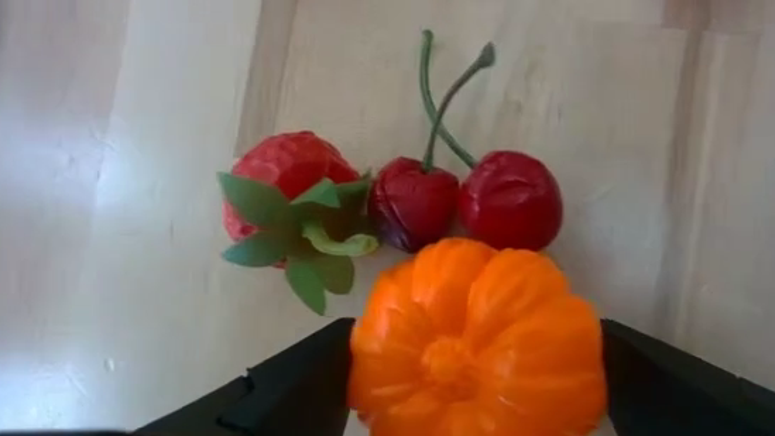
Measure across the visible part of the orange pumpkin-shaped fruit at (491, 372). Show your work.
Actual size ≈ 4.8 cm
Opposite edges: (353, 364), (605, 379)
Size in pixels = √((605 - 353)² + (379 - 364)²) = 252 px
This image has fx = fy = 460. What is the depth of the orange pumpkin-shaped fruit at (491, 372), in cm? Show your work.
Depth = focal length × actual size / size in pixels = 460 × 4.8 / 252 = 8.8 cm
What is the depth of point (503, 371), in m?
0.083
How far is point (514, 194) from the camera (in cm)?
9.8
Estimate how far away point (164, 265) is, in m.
0.133
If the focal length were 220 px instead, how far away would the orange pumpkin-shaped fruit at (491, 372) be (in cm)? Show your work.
Depth = focal length × actual size / size in pixels = 220 × 4.8 / 252 = 4.2 cm
